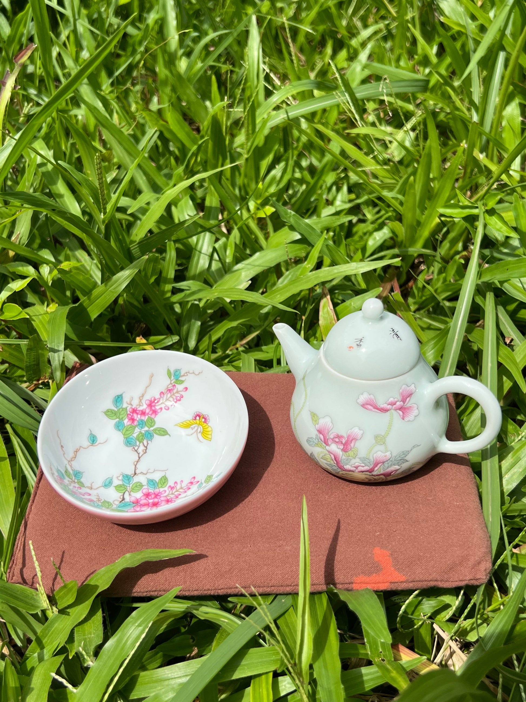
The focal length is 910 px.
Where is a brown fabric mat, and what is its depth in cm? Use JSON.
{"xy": [270, 517], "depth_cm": 53.1}
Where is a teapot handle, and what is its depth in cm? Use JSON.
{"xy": [482, 401], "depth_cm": 49.3}
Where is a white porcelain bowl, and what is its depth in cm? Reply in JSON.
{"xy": [142, 437], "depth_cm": 58.7}
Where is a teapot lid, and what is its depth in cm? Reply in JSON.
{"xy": [372, 345], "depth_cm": 47.7}
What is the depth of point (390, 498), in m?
0.54
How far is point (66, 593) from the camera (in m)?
0.50
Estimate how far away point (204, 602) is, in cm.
51.6
